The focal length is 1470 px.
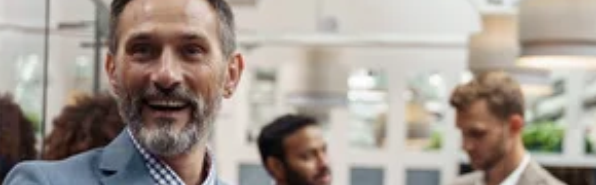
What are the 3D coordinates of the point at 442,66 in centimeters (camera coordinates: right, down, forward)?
(105, -19, 1061)

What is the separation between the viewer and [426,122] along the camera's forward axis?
1038 cm

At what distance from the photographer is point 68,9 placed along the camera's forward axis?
5526mm

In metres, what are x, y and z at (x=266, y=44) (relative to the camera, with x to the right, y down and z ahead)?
(-0.23, -0.36, 10.87)

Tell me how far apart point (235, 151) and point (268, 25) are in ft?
4.84

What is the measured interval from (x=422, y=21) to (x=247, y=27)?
1.36 m

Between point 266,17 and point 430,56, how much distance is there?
1.41 m

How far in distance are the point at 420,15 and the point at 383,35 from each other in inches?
18.8

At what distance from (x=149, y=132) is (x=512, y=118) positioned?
2.87 m

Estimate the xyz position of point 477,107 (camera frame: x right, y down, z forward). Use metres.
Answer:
(0.56, 0.05, 4.58)

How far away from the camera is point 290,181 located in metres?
4.89

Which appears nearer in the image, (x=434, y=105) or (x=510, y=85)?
(x=510, y=85)

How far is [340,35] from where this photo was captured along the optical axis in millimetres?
11107

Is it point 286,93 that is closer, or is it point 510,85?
point 510,85

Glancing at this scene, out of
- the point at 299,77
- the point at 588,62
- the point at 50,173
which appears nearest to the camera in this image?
the point at 50,173

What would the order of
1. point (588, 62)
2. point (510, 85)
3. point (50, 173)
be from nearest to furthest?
point (50, 173) → point (510, 85) → point (588, 62)

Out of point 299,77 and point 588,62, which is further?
point 299,77

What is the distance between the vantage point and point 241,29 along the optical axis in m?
10.9

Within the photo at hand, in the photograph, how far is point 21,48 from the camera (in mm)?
4825

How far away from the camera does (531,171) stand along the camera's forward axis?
4.48 meters

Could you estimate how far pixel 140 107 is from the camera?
185 cm

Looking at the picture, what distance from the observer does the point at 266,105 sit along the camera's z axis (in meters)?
10.4

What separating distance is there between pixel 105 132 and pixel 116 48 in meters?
1.90
